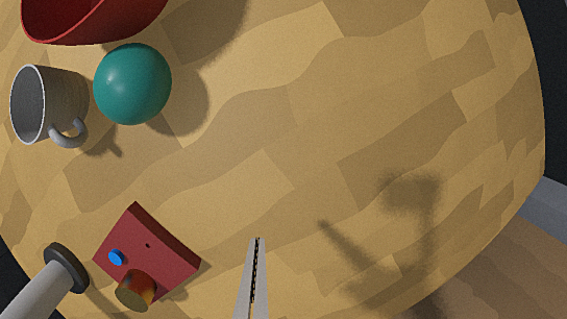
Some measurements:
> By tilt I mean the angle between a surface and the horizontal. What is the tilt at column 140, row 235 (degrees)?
0°.
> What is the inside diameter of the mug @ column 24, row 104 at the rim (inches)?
3 inches.
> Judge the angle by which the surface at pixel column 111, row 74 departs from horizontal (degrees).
9°.
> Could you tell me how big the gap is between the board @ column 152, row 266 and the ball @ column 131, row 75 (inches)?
3 inches.
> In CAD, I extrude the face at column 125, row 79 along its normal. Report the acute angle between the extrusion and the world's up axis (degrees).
23°.
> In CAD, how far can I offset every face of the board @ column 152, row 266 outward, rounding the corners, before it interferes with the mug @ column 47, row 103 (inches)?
3 inches.
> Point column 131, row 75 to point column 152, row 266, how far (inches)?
8 inches.
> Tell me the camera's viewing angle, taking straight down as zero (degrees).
16°.
